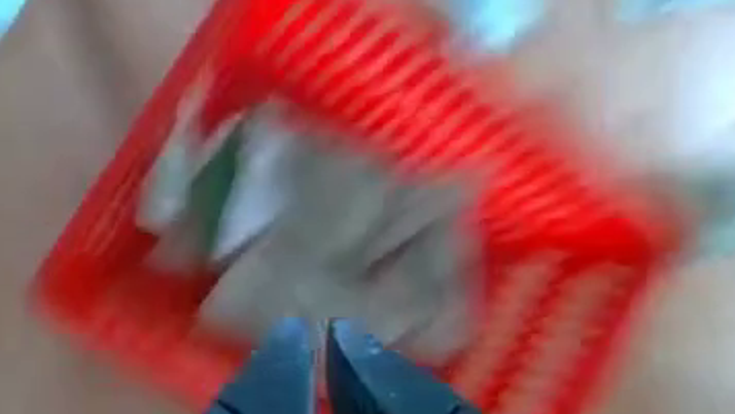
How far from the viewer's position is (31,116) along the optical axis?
191 millimetres

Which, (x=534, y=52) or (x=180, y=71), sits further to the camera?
(x=534, y=52)

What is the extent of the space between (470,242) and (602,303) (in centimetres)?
4.5

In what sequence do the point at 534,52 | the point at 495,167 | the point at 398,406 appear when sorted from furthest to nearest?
the point at 534,52 > the point at 495,167 > the point at 398,406

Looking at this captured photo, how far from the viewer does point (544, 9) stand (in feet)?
0.83

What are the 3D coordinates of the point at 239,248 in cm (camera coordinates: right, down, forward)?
(-4.0, 1.3, 20.4)

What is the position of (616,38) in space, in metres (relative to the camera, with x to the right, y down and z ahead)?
(0.091, -0.062, 0.266)

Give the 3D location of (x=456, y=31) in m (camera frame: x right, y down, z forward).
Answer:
(0.030, -0.061, 0.242)

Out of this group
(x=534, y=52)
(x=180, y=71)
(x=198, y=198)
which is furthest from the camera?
(x=534, y=52)

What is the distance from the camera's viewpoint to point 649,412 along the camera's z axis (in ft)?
0.91

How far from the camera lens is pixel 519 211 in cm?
23.2

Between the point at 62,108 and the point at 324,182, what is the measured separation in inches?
3.31

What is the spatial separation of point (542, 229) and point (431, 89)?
0.214ft

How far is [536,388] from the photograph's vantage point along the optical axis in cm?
21.7

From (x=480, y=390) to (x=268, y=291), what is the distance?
0.255ft

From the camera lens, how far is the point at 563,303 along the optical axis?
9.03 inches

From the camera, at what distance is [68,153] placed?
195 millimetres

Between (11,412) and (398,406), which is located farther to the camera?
(11,412)

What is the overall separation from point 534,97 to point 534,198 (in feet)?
0.15

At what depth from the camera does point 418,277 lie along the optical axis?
226 mm

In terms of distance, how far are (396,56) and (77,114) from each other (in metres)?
0.10

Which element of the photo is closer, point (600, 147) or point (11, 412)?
point (11, 412)

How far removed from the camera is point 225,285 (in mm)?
204
